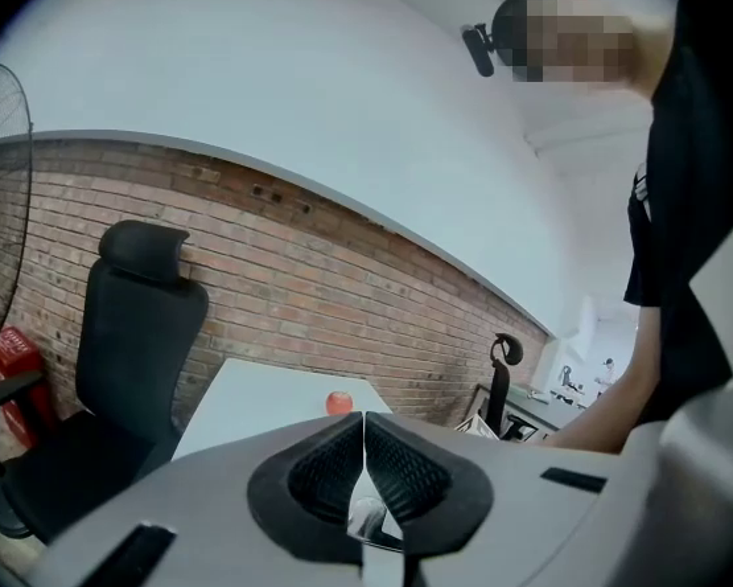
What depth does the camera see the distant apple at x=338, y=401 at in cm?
52 centimetres
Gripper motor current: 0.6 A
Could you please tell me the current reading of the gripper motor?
The gripper motor current is 0.6 A.
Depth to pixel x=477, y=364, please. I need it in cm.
134 centimetres
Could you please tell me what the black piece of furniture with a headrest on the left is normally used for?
It is an office chair, normally used for sitting on, often at a desk.
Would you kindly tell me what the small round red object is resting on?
A white table
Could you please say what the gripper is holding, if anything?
Nothing; it's empty
